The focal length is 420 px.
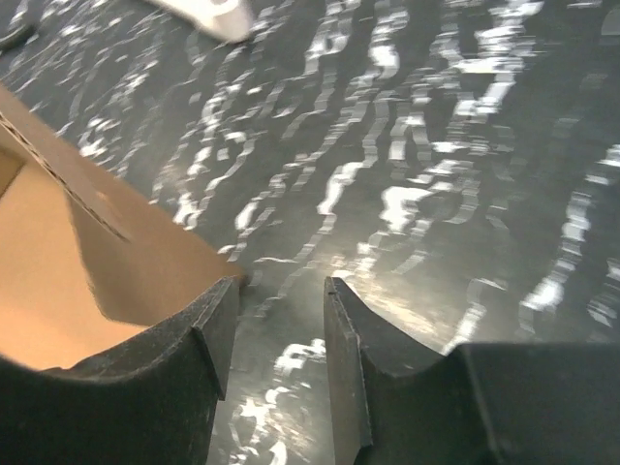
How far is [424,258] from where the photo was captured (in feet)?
1.091

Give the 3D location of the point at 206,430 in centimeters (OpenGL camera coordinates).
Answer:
(-2.4, -4.6, -9.6)

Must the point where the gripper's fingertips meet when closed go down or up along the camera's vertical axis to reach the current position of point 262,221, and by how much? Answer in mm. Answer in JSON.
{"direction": "up", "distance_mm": 29}

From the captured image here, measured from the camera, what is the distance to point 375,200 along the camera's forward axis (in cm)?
35.0

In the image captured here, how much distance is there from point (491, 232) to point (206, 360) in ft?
0.943

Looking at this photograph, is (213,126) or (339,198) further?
(213,126)

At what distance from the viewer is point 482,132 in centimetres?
34.8

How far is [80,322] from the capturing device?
0.367 m

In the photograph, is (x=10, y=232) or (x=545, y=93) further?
(x=10, y=232)

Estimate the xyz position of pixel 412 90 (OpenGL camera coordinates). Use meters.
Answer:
(0.089, 0.123, -0.368)

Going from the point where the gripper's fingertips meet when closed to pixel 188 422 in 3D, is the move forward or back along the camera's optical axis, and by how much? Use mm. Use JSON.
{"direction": "back", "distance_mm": 66}

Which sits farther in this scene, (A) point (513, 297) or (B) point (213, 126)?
(B) point (213, 126)

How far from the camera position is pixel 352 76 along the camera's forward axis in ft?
1.250

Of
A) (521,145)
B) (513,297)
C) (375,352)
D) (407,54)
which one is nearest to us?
(375,352)

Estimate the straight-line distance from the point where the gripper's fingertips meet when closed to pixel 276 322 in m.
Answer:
0.200

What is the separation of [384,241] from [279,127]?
5.54 inches

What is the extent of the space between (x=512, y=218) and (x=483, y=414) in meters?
0.330

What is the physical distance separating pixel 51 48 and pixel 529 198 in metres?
0.503

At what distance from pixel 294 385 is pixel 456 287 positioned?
147 millimetres

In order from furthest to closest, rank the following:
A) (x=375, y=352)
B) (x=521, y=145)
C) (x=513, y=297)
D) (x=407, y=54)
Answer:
(x=407, y=54)
(x=521, y=145)
(x=513, y=297)
(x=375, y=352)

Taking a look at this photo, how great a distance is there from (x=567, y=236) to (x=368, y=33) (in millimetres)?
244

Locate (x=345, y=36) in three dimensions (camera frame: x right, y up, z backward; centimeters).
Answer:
(3.3, 18.3, -39.2)

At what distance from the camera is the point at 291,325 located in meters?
0.338

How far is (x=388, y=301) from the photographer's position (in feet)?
1.081

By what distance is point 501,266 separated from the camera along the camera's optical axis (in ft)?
1.055

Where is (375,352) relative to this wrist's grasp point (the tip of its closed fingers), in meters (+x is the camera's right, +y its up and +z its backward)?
(0.024, -0.003, 0.069)

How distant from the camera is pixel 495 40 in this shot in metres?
0.366
